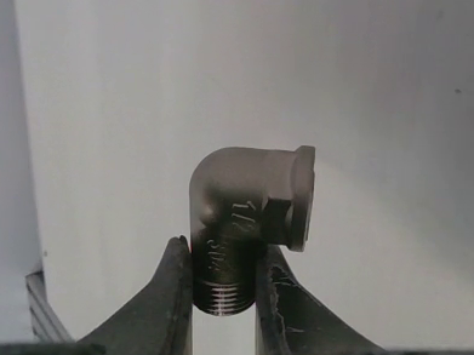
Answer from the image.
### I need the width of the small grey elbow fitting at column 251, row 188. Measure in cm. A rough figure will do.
about 3 cm

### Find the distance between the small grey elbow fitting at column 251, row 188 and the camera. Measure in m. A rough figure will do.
about 0.13 m

